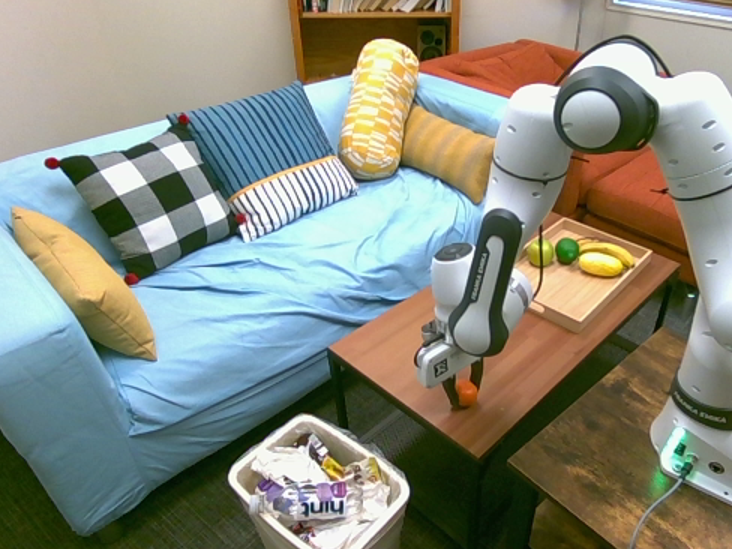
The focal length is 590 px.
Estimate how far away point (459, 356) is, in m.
1.112
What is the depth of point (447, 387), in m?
1.143
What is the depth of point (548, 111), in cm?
80.0
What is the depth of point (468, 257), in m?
1.000
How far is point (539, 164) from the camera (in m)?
0.834
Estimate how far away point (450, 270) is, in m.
0.997
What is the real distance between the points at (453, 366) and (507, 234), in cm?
34.6
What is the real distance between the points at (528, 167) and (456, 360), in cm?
42.5
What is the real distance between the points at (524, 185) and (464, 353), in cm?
39.0
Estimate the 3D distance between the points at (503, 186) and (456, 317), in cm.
27.8
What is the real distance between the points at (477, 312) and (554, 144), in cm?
27.8
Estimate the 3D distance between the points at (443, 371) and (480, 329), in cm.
20.3
